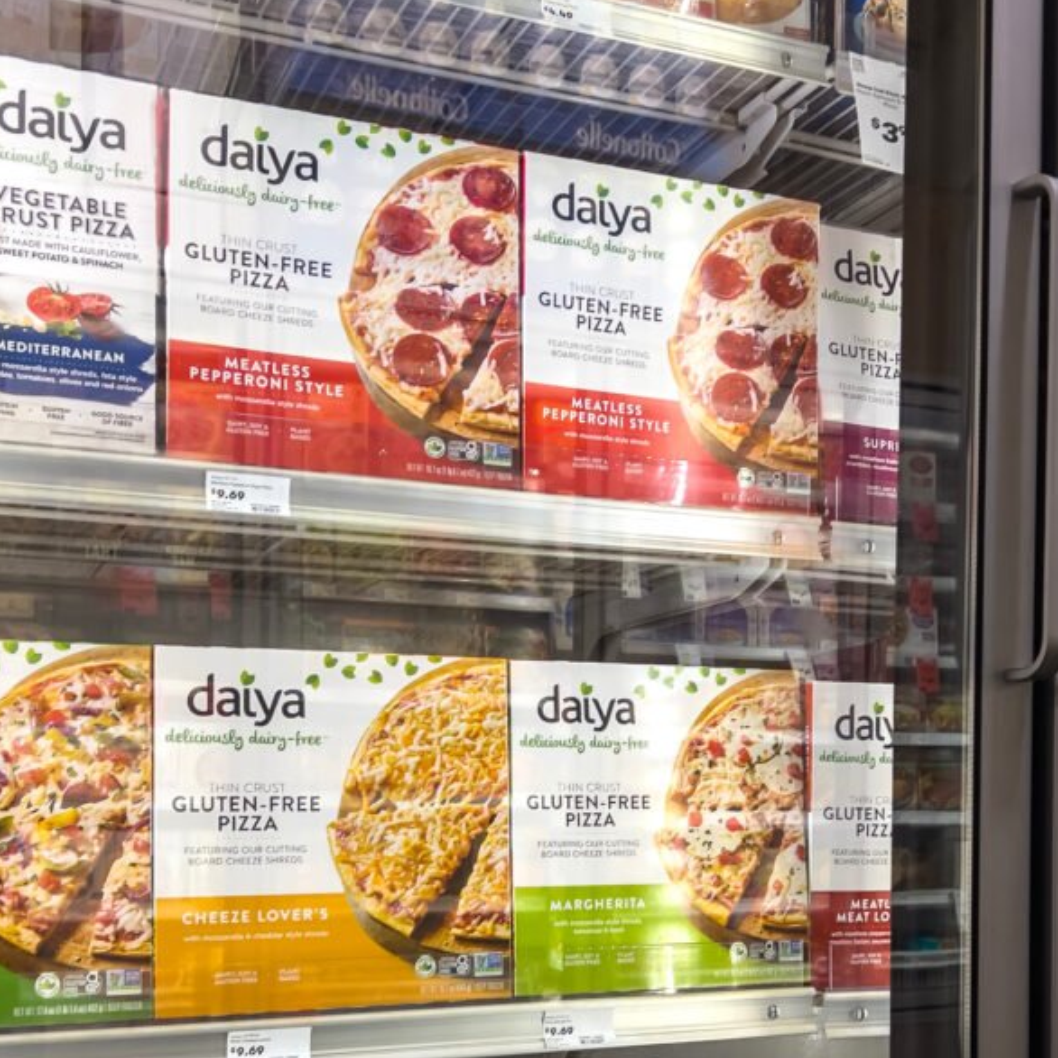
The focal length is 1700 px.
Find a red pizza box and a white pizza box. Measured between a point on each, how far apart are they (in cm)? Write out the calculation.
Red pizza box: at (342, 296), depth ≈ 115.8 cm
White pizza box: at (15, 257), depth ≈ 108.2 cm
Difference in the image plane ≈ 19.4 cm
Depth difference = 115.8 − 108.2 = 7.6 cm
Distance = √(difference in the image plane² + depth difference²) = √(19.4² + 7.6²) = 20.8 cm
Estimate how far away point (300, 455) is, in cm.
114.9
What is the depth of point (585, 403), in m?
1.211
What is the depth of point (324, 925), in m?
1.139
